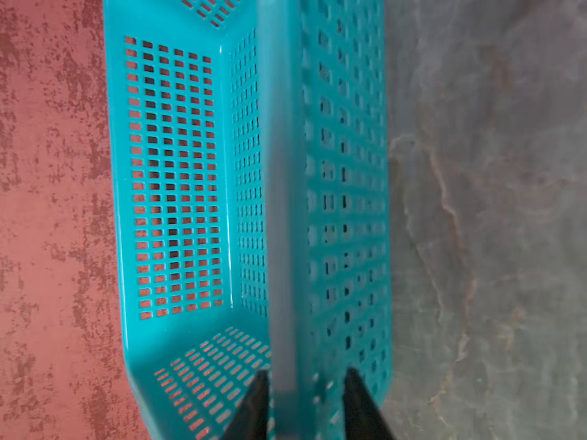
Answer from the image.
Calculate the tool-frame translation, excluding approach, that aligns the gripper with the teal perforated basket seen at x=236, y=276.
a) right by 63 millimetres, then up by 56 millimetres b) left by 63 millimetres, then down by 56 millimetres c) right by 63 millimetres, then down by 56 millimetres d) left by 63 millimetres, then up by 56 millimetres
b
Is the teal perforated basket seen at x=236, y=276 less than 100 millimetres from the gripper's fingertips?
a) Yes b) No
b
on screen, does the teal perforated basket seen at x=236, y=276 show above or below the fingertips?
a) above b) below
a
